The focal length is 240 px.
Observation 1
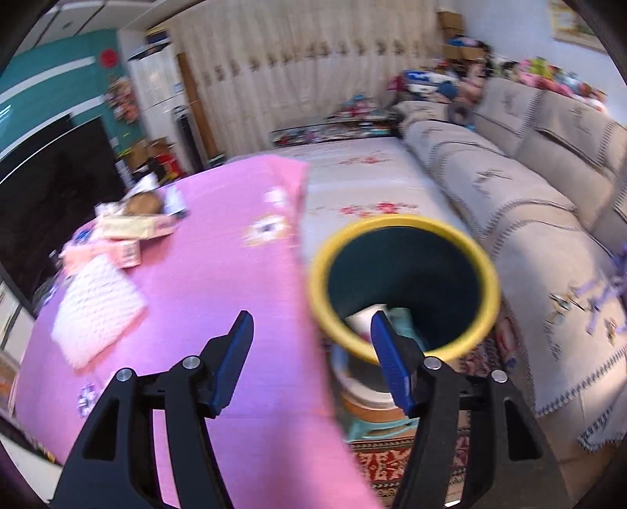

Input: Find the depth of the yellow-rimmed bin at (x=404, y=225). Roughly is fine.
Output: 0.3 meters
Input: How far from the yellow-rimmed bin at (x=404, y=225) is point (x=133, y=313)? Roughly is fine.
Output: 0.4 meters
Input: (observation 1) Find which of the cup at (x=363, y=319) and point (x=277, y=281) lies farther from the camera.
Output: The cup at (x=363, y=319)
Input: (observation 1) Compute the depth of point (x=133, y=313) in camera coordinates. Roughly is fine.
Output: 0.2 meters
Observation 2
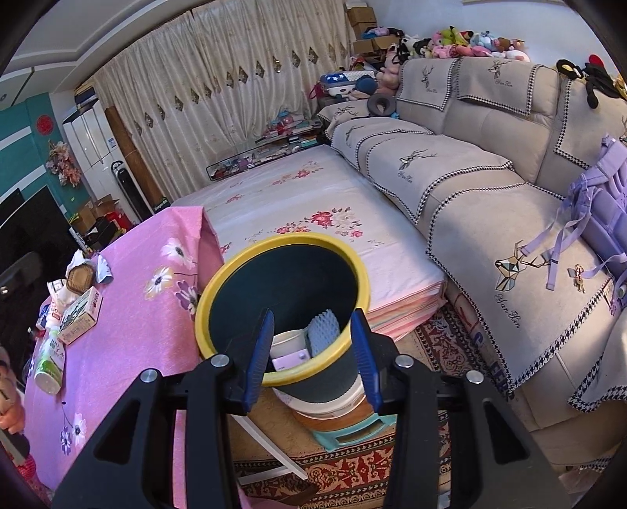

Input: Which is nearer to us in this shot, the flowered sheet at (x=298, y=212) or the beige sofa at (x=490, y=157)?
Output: The beige sofa
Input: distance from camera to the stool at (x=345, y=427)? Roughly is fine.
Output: 0.4 meters
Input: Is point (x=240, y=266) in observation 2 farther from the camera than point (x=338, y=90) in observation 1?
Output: No
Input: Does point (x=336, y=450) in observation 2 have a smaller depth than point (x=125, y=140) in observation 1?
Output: Yes
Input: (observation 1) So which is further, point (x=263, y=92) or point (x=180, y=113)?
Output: Point (x=263, y=92)
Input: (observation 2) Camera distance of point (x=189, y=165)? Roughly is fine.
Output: 2.4 meters
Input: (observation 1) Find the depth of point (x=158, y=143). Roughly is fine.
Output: 1.8 meters
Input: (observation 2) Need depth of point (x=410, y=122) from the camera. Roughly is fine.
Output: 1.5 meters
